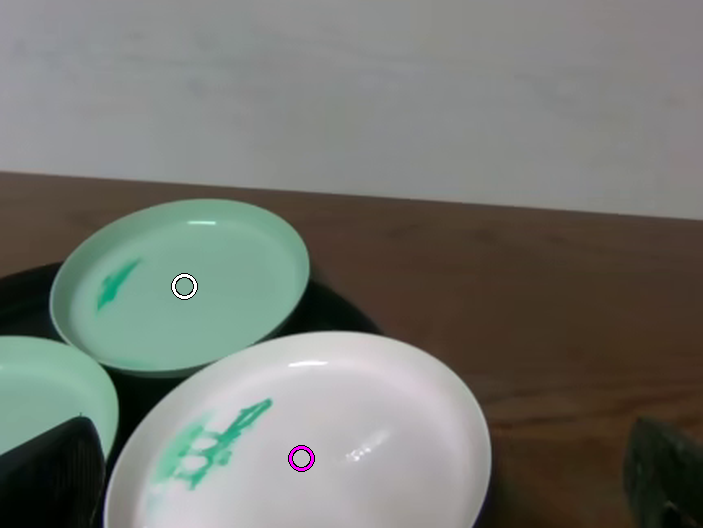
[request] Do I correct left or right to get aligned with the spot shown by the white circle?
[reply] left
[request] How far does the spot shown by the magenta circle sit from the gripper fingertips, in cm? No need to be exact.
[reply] 20 cm
